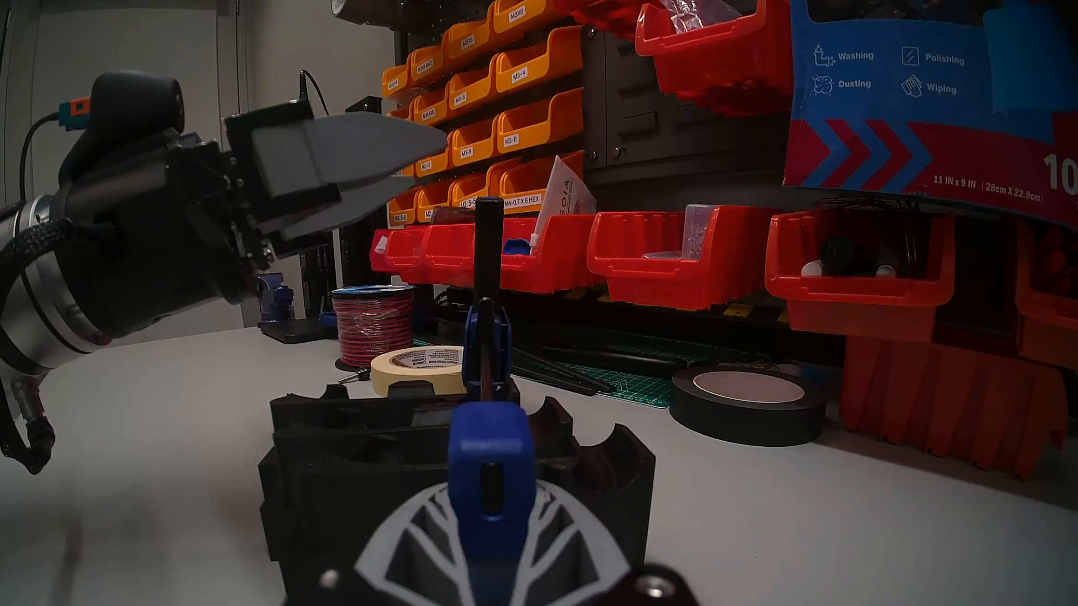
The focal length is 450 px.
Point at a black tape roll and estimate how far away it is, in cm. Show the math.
Location: (722, 400)
Opposite edges: (671, 394), (824, 416)
Apparent span = √((824 − 671)² + (416 − 394)²) = 155 px
Physical span ≈ 10.4 cm
Depth = focal length × physical span ÷ apparent span = 450 × 10.4 ÷ 155 = 30.2 cm
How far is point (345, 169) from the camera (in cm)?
16.6
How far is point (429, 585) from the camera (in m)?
0.087
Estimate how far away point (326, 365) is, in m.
0.520
